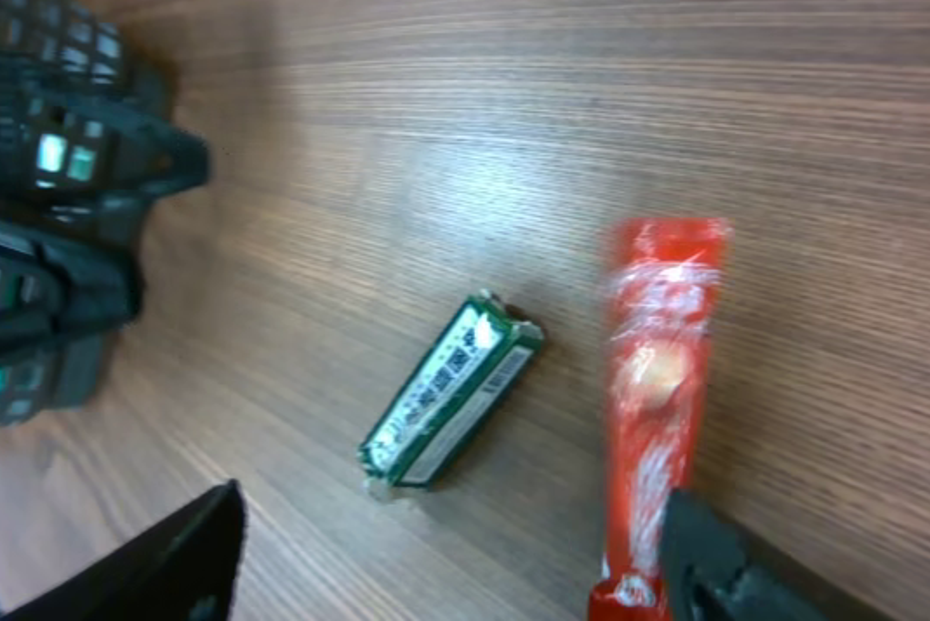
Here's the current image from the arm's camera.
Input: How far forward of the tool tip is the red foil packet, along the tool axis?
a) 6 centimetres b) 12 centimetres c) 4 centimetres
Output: b)
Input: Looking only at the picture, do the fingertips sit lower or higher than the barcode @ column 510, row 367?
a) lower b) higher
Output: a)
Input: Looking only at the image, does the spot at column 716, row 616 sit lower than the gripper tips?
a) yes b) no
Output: a)
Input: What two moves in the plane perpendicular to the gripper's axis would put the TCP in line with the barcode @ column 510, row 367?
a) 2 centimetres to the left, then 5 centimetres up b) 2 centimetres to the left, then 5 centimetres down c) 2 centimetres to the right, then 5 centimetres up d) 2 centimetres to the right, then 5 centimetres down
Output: d)
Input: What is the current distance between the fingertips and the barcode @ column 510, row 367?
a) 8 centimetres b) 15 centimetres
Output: b)
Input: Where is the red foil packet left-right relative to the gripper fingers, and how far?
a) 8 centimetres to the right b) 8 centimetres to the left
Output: a)
